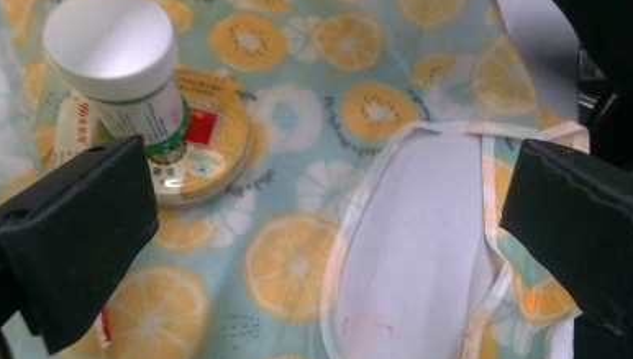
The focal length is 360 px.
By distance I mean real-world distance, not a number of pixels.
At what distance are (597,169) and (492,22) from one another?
16.4cm

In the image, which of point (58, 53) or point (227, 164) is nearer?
point (58, 53)

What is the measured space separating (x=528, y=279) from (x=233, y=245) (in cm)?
15.3

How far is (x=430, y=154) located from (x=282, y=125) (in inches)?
3.51

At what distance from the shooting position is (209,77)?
180mm

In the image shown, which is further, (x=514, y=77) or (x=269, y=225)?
(x=514, y=77)

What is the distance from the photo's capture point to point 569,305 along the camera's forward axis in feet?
0.585

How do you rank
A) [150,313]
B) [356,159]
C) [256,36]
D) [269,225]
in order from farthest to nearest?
[256,36], [356,159], [269,225], [150,313]

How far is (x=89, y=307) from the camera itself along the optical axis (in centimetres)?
6.3

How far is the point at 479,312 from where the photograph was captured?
17.9cm

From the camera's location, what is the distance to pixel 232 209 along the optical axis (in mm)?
177

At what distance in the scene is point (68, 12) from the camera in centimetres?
11.5

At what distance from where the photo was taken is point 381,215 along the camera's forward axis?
7.51 inches

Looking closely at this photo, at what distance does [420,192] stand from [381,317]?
72 millimetres

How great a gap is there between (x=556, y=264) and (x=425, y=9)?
7.30 inches

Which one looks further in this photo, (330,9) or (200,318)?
(330,9)

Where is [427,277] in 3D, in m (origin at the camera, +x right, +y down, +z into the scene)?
(0.056, 0.050, 0.182)

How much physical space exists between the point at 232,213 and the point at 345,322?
7.5cm

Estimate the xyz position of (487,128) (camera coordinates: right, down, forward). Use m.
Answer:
(0.106, -0.032, 0.224)

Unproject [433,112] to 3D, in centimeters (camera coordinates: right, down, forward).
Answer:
(7.4, -4.3, 22.8)

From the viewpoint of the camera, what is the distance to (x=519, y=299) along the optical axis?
0.600 ft

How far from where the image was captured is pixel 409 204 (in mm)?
197

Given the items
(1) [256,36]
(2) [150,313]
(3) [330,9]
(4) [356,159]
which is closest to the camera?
(2) [150,313]
